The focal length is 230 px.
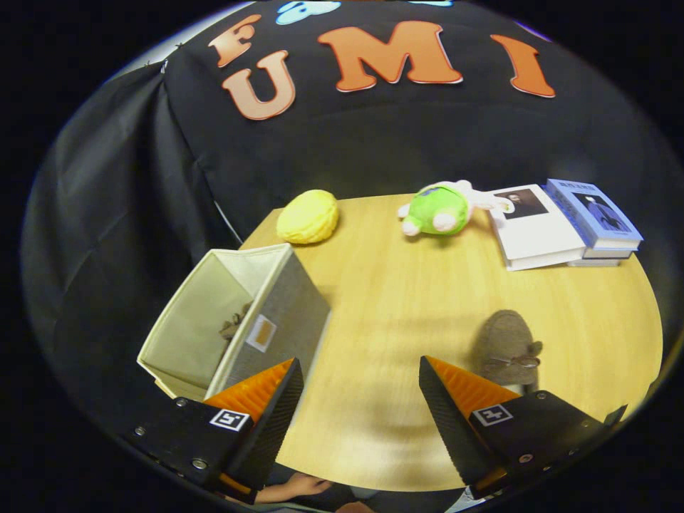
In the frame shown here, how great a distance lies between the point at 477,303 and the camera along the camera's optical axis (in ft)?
1.071

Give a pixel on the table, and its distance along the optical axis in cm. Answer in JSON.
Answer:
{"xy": [388, 299], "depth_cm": 39.5}

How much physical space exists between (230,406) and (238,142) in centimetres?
98.1

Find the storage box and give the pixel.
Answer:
[231,335]

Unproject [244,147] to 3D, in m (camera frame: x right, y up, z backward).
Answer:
(-0.392, 0.494, -0.776)

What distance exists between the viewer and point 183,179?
762 mm

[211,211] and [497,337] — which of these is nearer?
[497,337]

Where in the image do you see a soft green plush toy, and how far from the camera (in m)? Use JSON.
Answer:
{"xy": [442, 209], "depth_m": 0.398}

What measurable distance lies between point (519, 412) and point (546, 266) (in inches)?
16.63

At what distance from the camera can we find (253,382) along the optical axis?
0.104 meters

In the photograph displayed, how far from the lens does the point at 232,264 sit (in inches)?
14.81

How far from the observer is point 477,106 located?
43.6 cm

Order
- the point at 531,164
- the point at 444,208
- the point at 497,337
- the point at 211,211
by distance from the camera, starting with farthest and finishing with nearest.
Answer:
the point at 211,211 > the point at 531,164 > the point at 444,208 > the point at 497,337

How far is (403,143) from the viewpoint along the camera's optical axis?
2.024 feet

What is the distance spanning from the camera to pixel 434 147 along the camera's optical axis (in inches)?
23.32

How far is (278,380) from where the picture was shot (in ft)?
0.356

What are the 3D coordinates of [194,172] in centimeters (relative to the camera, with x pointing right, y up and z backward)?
(-65.5, 42.5, -81.4)

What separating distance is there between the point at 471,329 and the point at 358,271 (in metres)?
0.256

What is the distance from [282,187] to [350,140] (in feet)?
1.155

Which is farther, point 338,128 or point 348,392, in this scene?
point 338,128
